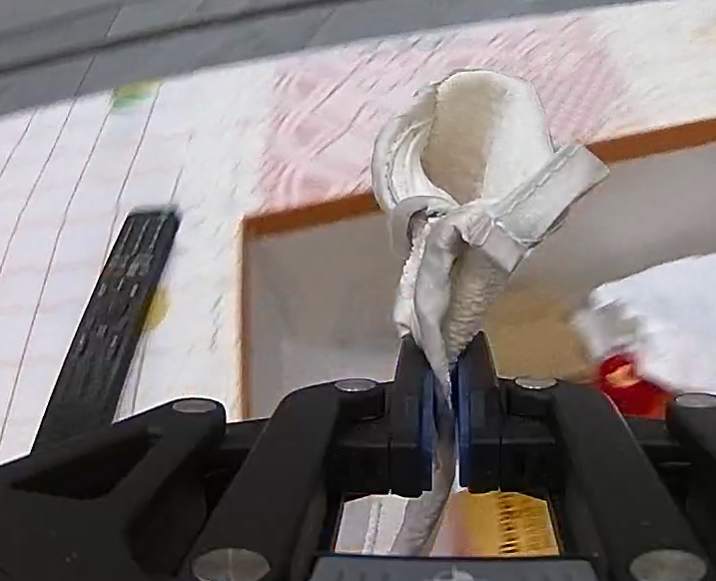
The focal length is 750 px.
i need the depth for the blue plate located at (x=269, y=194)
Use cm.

No blue plate in view.

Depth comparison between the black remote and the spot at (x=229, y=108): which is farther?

The spot at (x=229, y=108).

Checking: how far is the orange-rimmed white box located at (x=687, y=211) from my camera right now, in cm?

About 35.7 cm.

